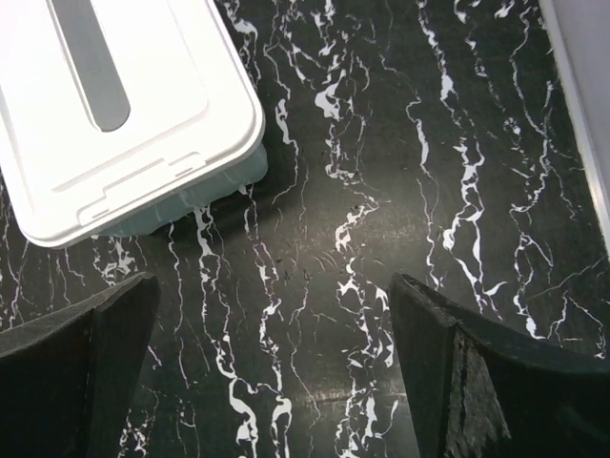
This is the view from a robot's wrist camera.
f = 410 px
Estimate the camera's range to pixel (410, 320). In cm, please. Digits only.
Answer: 12
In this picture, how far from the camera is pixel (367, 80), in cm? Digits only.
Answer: 45
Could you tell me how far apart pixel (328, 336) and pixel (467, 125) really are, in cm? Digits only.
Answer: 26
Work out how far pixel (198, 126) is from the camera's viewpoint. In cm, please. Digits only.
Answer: 30
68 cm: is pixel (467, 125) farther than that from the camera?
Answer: no
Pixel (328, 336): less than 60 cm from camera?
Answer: yes
